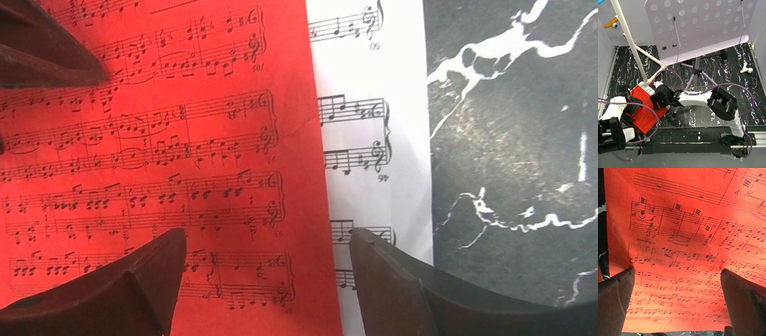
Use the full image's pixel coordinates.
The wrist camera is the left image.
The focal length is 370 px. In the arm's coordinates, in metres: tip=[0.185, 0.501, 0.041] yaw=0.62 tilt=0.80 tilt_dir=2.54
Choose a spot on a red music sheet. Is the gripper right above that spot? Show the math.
Red music sheet: at (168, 151)
Spot straight below the gripper: (267, 222)
Error right in the picture ≈ -0.049 m
Error up in the picture ≈ 0.033 m
Picture right, in the arm's axes = (cos(yaw), sin(yaw)) = (cos(0.62), sin(0.62)) = (0.814, 0.581)
Picture up, in the arm's axes = (-sin(yaw), cos(yaw)) = (-0.581, 0.814)
Move = error right · picture right + error up · picture up = -0.049 · (0.814, 0.581) + 0.033 · (-0.581, 0.814) = (-0.059, -0.002) m
Target = tip + move = (0.185, 0.501) + (-0.059, -0.002) = (0.126, 0.499) m
Length of the move = √((-0.059)² + (-0.002)²) = 0.059 m
Lined up (within 0.02 m)? 0.059 ≥ 0.02, so no
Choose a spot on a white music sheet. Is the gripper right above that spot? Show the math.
White music sheet: at (374, 134)
Spot straight below the gripper: (267, 222)
Error right in the picture ≈ 0.046 m
Error up in the picture ≈ 0.040 m
Picture right, in the arm's axes = (cos(yaw), sin(yaw)) = (cos(0.62), sin(0.62)) = (0.814, 0.581)
Picture up, in the arm's axes = (-sin(yaw), cos(yaw)) = (-0.581, 0.814)
Move = error right · picture right + error up · picture up = 0.046 · (0.814, 0.581) + 0.040 · (-0.581, 0.814) = (0.014, 0.059) m
Target = tip + move = (0.185, 0.501) + (0.014, 0.059) = (0.199, 0.560) m
Length of the move = √(0.014² + 0.059²) = 0.061 m
Lined up (within 0.02 m)? 0.061 ≥ 0.02, so no
